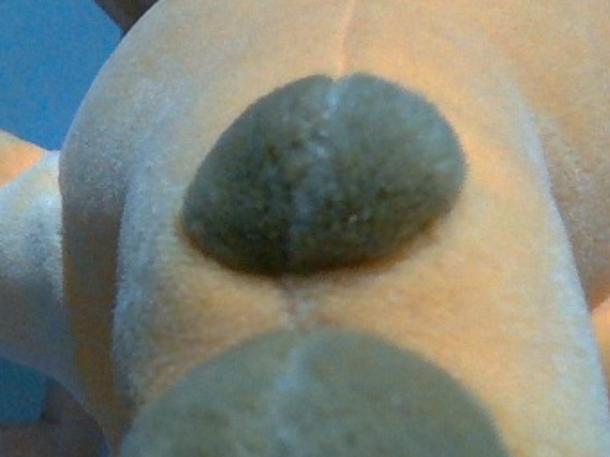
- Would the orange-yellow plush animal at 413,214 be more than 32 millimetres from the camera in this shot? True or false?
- True.
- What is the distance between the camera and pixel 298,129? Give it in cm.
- 6.5 centimetres.
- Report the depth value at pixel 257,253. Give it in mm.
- 66 millimetres.
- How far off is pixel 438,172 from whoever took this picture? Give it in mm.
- 66 millimetres.
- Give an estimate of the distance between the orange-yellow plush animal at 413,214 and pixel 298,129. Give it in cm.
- 1.3 centimetres.
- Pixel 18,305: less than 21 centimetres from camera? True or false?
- True.
